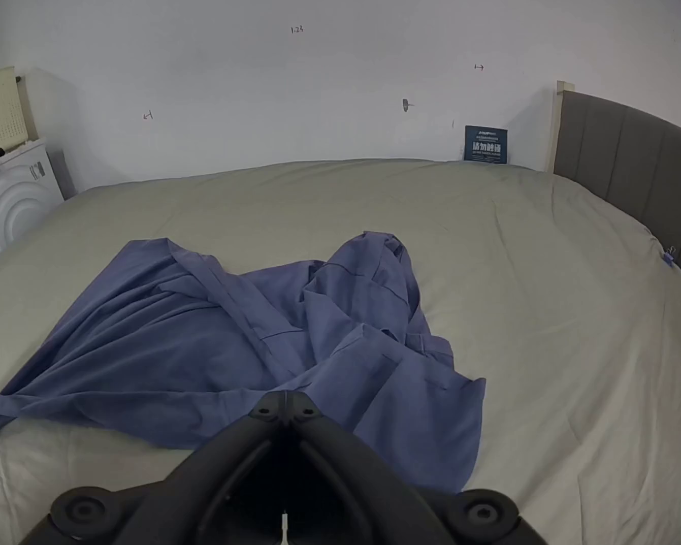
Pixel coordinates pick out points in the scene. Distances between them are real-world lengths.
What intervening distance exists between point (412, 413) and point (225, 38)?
112.2cm

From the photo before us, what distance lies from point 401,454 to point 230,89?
1.090 meters

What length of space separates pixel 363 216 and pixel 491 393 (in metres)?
0.387

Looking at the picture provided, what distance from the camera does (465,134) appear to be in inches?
35.81

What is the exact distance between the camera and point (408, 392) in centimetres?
21.9

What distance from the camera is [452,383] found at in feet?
0.791

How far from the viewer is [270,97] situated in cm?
85.2

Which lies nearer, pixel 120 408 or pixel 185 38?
pixel 120 408

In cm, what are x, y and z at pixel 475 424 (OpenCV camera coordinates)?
(11.6, 12.3, 20.4)

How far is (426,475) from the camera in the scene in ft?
0.569

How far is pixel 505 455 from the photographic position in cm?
19.7

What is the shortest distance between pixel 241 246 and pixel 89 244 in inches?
16.89

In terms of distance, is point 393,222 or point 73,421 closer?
point 73,421

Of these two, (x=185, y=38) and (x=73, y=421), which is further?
(x=185, y=38)

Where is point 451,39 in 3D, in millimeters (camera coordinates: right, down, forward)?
(409, -756, 718)

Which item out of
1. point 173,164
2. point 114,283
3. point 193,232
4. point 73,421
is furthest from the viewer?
point 173,164

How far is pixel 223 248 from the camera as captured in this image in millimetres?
463

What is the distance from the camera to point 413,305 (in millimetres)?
323

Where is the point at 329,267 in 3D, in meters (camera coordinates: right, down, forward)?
(-0.013, -0.006, 0.351)

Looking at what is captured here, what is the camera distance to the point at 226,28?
2.269ft

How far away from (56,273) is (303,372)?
600 millimetres

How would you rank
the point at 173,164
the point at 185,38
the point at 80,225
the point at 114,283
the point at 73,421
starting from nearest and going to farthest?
the point at 73,421 → the point at 114,283 → the point at 80,225 → the point at 185,38 → the point at 173,164

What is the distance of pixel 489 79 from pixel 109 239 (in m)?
1.255
